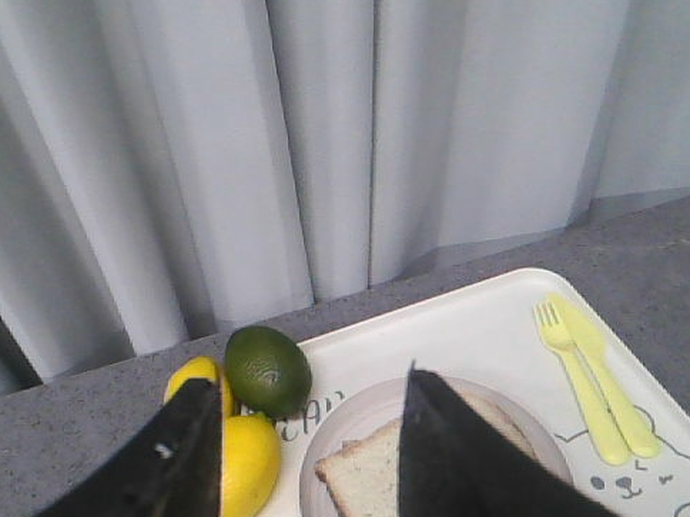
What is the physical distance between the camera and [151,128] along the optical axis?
0.542 m

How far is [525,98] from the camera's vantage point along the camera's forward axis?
643mm

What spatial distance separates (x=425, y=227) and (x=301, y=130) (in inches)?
8.25

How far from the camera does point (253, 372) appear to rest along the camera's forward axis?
554 millimetres

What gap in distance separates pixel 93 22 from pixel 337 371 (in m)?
0.343

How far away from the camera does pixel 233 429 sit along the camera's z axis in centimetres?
51.9

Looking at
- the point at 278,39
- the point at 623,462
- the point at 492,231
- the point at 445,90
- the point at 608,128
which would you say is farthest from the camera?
the point at 492,231

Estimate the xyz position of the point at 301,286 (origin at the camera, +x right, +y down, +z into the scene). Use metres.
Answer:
(-0.041, 0.027, 0.657)

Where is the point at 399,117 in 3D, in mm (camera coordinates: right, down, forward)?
(44, -113, 564)

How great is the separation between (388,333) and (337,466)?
16.7 cm

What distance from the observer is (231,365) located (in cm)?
56.7

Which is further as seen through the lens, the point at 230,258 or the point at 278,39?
the point at 230,258

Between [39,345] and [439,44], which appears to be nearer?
[439,44]

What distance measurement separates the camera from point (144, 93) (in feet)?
1.704

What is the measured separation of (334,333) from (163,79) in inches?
10.65

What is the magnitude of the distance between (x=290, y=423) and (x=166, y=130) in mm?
260

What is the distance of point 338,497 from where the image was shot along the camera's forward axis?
48.9 cm

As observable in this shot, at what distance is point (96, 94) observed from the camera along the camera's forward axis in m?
0.486

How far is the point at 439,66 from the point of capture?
586 mm

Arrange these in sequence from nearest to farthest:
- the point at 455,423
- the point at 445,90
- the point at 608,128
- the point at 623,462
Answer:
the point at 455,423 < the point at 623,462 < the point at 445,90 < the point at 608,128

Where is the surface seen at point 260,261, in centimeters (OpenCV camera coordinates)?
(-7.6, 0.3, 62.1)

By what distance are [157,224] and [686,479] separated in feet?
1.501

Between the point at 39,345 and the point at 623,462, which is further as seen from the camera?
the point at 39,345
